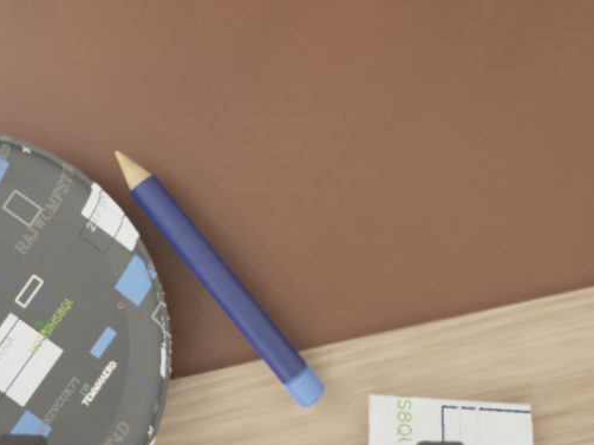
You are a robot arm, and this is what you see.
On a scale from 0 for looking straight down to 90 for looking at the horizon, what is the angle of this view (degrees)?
2

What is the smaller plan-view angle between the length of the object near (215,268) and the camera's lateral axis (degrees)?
51

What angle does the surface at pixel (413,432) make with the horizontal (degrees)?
15

